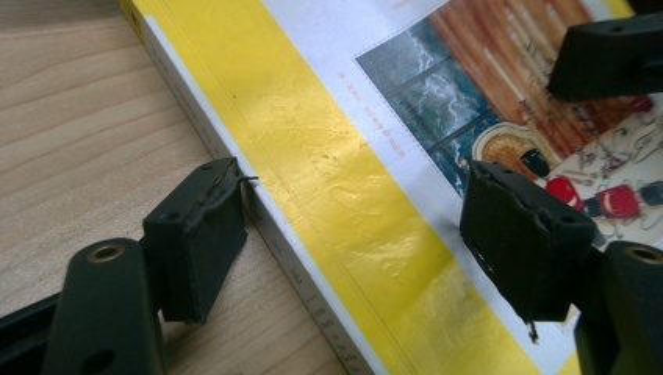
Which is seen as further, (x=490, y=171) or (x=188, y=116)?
(x=188, y=116)

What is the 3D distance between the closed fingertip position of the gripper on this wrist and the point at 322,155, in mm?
10

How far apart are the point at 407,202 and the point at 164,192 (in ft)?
0.249

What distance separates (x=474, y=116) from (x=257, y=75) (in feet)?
0.278

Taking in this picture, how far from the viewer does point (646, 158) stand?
13.6cm

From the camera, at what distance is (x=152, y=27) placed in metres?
0.112

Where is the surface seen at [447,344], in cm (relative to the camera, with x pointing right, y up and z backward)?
(3.2, -4.4, -9.4)

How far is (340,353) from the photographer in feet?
0.310

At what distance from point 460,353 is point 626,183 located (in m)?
0.102

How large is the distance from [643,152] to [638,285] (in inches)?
4.56

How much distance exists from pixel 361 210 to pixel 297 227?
0.85 inches

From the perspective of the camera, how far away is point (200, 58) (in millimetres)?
112

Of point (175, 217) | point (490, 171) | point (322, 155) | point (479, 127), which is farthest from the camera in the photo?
point (479, 127)

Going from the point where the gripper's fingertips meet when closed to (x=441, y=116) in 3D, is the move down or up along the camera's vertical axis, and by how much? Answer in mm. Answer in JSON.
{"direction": "up", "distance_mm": 23}

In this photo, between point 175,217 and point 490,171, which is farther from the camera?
point 490,171

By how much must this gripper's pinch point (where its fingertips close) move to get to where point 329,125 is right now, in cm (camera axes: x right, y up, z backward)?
(-0.6, 1.7, -0.9)

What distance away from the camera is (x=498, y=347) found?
0.097 meters

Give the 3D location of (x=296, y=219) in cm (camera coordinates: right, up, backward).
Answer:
(-1.0, -0.9, -9.7)

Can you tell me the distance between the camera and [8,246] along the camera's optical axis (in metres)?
0.083

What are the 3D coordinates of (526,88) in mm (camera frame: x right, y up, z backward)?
(80, 41, -139)

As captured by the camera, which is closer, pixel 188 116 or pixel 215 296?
pixel 215 296

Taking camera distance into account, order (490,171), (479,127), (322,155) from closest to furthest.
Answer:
(490,171), (322,155), (479,127)

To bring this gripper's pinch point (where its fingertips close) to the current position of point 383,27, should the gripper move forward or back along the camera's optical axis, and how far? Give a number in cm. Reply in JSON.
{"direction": "forward", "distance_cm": 3.3}

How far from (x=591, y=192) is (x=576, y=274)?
85mm

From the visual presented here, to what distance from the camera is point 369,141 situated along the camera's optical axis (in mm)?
119

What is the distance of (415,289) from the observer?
0.323 feet

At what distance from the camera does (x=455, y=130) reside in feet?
0.426
